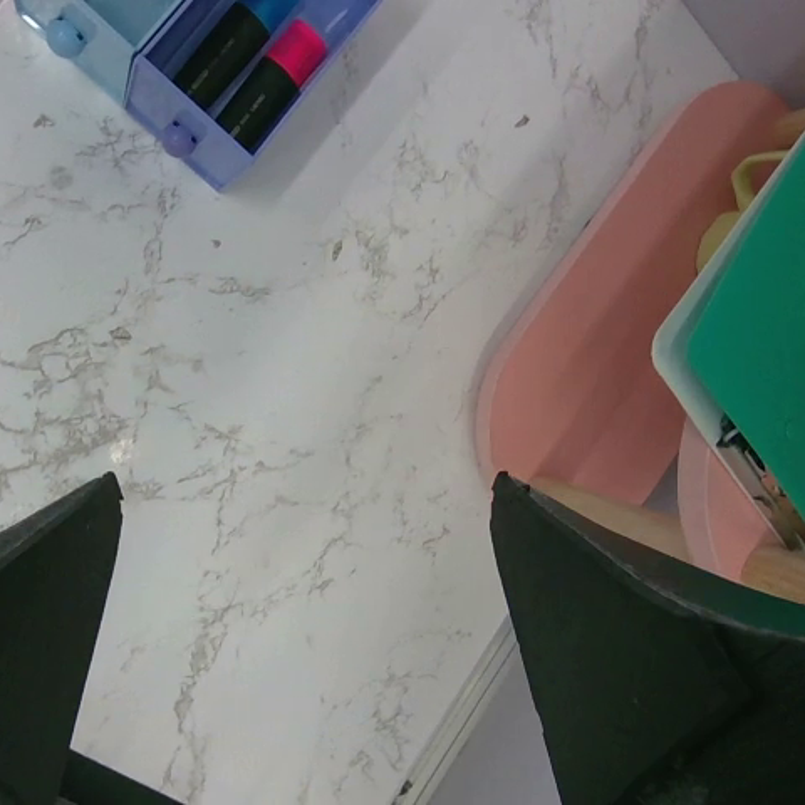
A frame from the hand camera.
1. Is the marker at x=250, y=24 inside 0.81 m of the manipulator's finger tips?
yes
